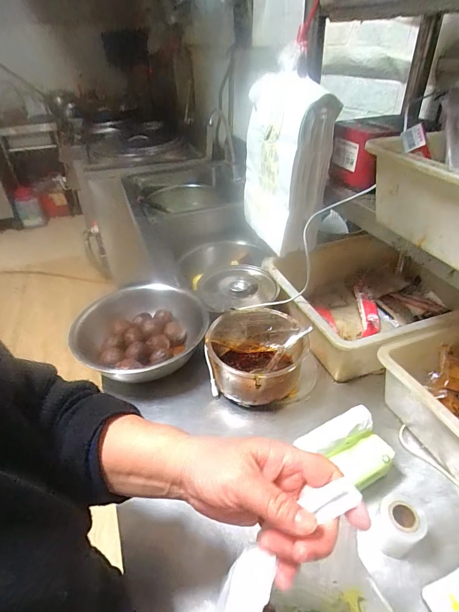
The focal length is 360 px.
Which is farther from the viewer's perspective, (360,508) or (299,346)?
(299,346)

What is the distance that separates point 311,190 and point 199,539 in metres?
0.624

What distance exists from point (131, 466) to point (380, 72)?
1242mm

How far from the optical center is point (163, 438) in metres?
0.294

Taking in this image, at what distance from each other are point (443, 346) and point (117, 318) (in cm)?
64.6

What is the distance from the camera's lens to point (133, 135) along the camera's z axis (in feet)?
7.796

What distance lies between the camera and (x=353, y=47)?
0.983 meters

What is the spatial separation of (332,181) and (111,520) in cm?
70.0

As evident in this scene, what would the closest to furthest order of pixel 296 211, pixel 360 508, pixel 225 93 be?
pixel 360 508
pixel 296 211
pixel 225 93

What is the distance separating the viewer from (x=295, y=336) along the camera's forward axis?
0.657m

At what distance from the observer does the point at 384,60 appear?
39.61 inches

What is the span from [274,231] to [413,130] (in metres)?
0.476

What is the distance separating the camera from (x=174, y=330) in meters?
0.786

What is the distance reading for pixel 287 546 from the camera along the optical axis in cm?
23.6

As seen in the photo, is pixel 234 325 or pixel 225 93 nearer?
pixel 234 325

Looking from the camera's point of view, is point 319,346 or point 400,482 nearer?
point 400,482

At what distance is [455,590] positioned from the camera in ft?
1.284

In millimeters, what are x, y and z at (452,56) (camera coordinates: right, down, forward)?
(449, -504, 727)

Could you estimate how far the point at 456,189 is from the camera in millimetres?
397

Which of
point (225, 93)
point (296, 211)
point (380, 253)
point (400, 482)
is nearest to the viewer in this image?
point (400, 482)

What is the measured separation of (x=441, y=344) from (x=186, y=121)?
224.4 centimetres

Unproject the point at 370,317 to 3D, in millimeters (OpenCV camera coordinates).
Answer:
(318, 25, 815)

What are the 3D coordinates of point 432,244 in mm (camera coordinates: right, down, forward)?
(263, -79, 466)
